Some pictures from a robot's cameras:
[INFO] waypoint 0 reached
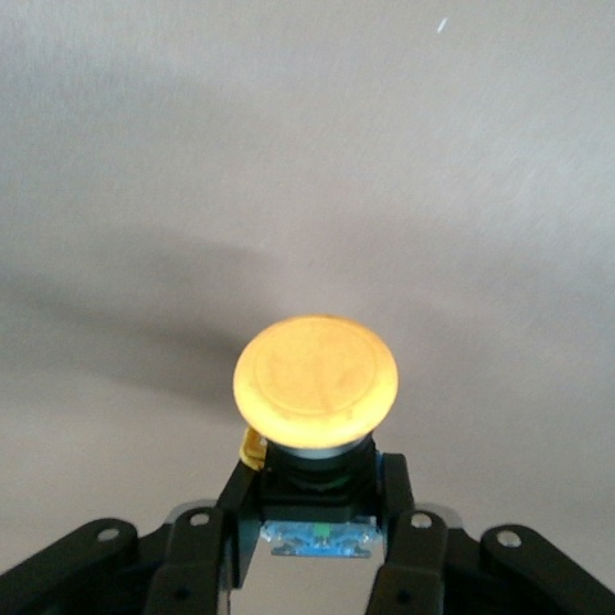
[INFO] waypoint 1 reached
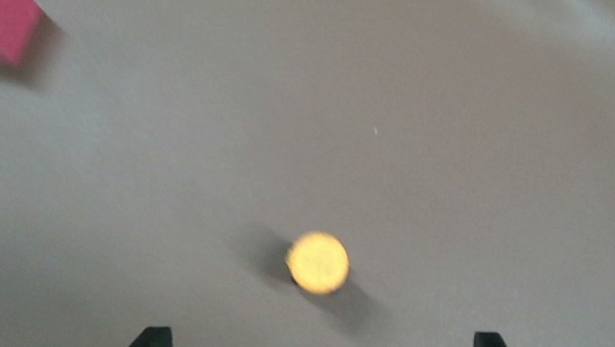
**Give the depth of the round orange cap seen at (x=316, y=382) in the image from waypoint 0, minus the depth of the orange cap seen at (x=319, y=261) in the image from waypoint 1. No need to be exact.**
-221 millimetres.

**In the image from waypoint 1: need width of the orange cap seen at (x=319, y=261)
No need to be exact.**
39 millimetres.

